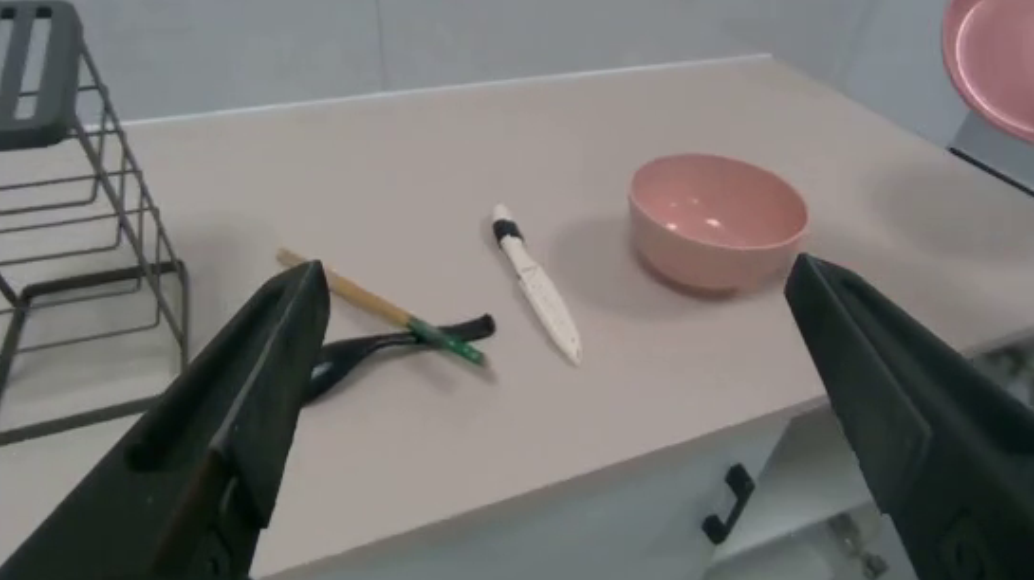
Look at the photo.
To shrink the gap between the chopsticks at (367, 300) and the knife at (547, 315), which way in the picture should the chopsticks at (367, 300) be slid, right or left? right
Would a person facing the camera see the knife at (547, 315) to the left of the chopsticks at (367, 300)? yes
